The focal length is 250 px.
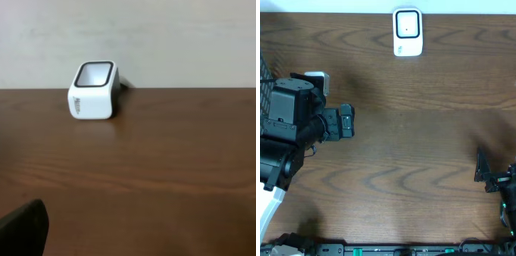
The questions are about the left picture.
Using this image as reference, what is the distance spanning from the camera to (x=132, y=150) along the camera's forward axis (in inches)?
16.23

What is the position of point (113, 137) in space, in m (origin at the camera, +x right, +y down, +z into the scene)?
(-0.023, 0.017, 0.455)

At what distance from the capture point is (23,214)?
0.288ft

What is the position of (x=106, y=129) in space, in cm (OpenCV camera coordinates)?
(-3.9, 0.3, 48.2)

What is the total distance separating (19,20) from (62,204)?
0.49 metres

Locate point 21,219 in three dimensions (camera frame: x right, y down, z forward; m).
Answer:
(-0.034, 0.030, 0.086)

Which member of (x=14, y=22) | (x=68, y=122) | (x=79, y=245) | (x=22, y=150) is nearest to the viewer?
(x=79, y=245)

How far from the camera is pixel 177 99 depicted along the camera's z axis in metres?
0.55

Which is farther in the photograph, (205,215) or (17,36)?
(17,36)

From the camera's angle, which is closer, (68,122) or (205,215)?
(205,215)

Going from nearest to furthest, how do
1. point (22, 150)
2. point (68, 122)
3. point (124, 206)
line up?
point (124, 206) < point (22, 150) < point (68, 122)

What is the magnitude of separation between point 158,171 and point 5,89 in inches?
22.30

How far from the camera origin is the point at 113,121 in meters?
0.51

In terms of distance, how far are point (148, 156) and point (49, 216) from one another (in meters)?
0.16

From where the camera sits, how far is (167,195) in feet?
1.05

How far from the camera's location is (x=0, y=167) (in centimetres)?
42.3

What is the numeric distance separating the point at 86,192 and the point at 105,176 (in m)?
0.04

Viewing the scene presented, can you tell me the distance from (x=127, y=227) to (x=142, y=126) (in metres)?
0.22

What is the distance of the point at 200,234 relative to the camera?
262 millimetres

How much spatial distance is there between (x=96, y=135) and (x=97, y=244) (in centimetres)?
22.6

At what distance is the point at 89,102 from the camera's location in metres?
0.50

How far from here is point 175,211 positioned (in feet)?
0.97

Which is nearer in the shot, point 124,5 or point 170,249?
point 170,249
